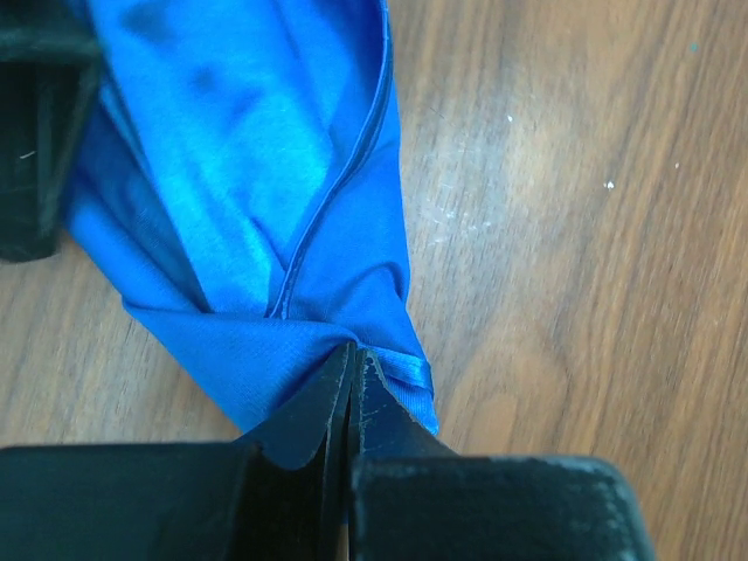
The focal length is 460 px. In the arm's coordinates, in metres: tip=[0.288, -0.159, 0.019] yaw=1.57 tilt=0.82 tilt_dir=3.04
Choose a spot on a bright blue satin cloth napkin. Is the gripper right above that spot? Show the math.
Bright blue satin cloth napkin: at (235, 199)
Going straight down, the gripper lands at: (354, 353)
Offset right in the picture ≈ -0.039 m
Offset up in the picture ≈ 0.051 m
Picture right, in the arm's axes = (cos(yaw), sin(yaw)) = (cos(1.57), sin(1.57)) = (0.001, 1.000)
Picture up, in the arm's axes = (-sin(yaw), cos(yaw)) = (-1.000, 0.001)
Move = offset right × picture right + offset up × picture up = -0.039 × (0.001, 1.000) + 0.051 × (-1.000, 0.001) = (-0.051, -0.039) m
Target = tip + move = (0.288, -0.159) + (-0.051, -0.039) = (0.237, -0.198) m
Length of the move = √((-0.051)² + (-0.039)²) = 0.064 m
Lined up (within 0.02 m)? 0.064 ≥ 0.02, so no
